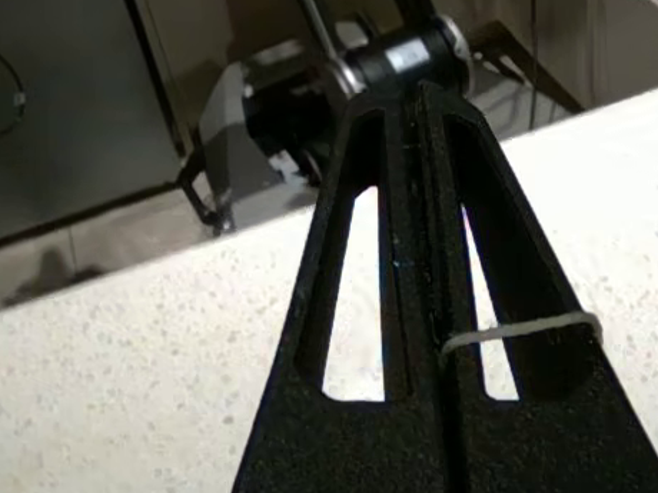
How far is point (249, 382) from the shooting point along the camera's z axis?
398mm

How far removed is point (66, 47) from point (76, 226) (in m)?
0.350

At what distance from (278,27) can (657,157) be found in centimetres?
140.5

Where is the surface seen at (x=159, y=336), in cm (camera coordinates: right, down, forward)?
(-7.6, 4.0, 42.2)

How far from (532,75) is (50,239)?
976mm

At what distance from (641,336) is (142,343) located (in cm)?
21.4

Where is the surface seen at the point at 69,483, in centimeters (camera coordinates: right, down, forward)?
(-10.2, 9.3, 37.6)

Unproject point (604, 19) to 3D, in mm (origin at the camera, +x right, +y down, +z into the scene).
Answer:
(435, -360, 1441)

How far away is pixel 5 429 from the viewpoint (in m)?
0.402

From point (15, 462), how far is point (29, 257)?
142.4 cm

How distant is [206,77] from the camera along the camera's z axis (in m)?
1.792

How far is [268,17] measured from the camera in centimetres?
176.4

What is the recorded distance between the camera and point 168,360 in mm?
412

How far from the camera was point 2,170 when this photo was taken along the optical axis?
1.718 meters

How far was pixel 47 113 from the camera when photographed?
168.9 centimetres

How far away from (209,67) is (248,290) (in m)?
1.415

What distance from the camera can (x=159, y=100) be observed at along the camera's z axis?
178.9 centimetres

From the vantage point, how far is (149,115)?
1.781m
